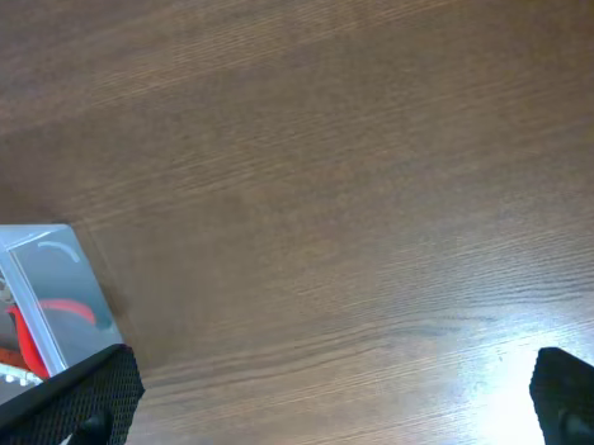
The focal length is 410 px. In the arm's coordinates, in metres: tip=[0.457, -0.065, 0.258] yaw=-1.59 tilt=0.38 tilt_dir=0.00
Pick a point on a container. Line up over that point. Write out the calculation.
Container: at (23, 260)
Where the gripper would land: (335, 240)
Offset right in the picture ≈ -0.216 m
Offset up in the picture ≈ -0.007 m
Picture right, in the arm's axes = (cos(yaw), sin(yaw)) = (cos(-1.59), sin(-1.59)) = (-0.019, -1.000)
Picture up, in the arm's axes = (-sin(yaw), cos(yaw)) = (1.000, -0.019)
Move = offset right × picture right + offset up × picture up = -0.216 × (-0.019, -1.000) + (-0.007) × (1.000, -0.019) = (-0.003, 0.216) m
New position = tip + move = (0.457, -0.065) + (-0.003, 0.216) = (0.454, 0.151) m
Length of the move = √((-0.003)² + 0.216²) = 0.216 m
Lined up before moving (within 0.02 m)? 0.216 ≥ 0.02, so no
